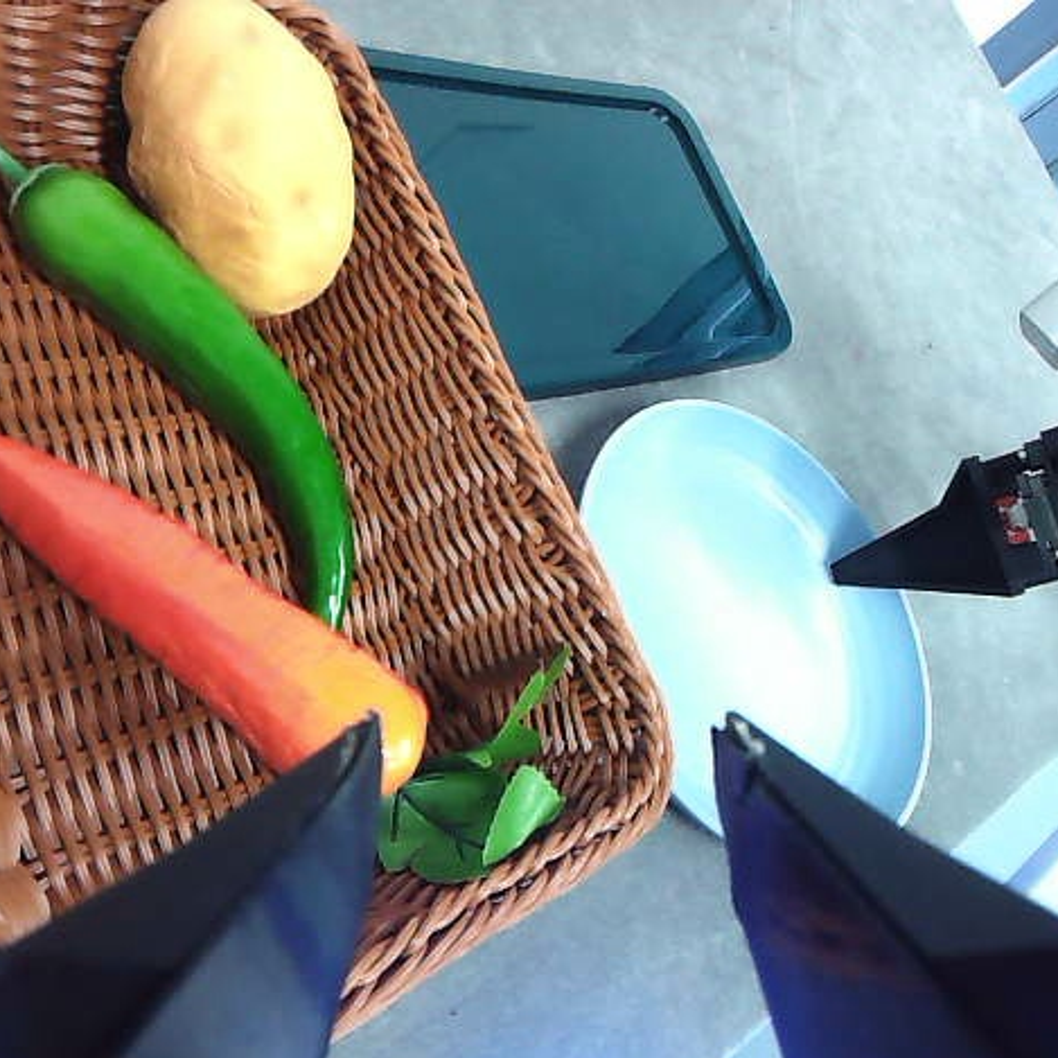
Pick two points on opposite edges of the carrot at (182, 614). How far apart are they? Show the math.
Physical size ≈ 3.1 cm
Opposite edges: (153, 656), (223, 556)
Size in pixels = √((223 − 153)² + (656 − 556)²) = 122 px
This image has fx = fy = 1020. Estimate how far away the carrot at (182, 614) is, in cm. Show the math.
Depth = focal length × physical size ÷ size in pixels = 1020 × 3.1 ÷ 122 = 25.9 cm
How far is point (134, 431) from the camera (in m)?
0.302
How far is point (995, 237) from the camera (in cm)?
81.9
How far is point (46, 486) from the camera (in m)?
0.260
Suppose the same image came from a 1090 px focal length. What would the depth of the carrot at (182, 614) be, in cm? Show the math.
Depth = focal length × physical size ÷ size in pixels = 1090 × 3.1 ÷ 122 = 27.7 cm
